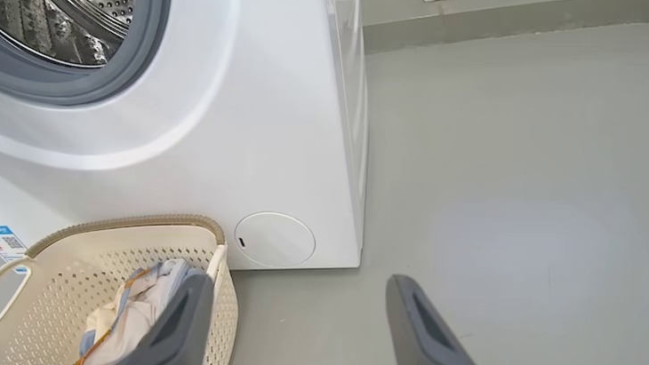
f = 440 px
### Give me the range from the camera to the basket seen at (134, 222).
54.0 cm.

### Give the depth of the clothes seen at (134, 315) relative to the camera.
46.5 cm.

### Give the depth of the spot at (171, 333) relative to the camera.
8.2 cm.

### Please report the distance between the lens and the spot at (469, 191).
67.6 cm.

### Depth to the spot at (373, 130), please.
84.9 cm.

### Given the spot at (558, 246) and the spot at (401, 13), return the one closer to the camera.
The spot at (558, 246).

